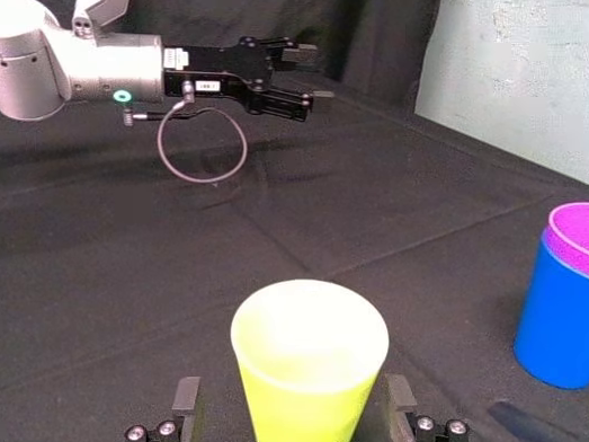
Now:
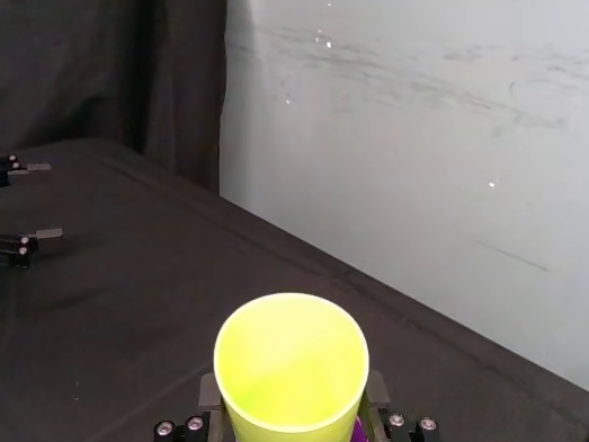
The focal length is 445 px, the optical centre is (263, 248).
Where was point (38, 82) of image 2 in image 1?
[264, 13]
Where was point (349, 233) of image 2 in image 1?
hidden
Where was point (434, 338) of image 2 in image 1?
out of view
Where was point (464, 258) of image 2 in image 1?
out of view
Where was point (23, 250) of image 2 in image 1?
[305, 103]
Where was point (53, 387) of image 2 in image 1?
[311, 227]
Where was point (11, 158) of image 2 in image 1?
[289, 40]
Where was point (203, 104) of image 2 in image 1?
[407, 40]
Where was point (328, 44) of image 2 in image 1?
out of view
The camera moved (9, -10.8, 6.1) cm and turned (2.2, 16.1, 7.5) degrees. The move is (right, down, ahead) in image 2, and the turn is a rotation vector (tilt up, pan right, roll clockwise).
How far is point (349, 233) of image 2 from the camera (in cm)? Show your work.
Match in image 1: hidden, so can't triangulate
Depth ≈ 82.9 cm
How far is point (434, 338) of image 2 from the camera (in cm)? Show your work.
Match in image 1: out of view, so can't triangulate
Depth ≈ 40.1 cm
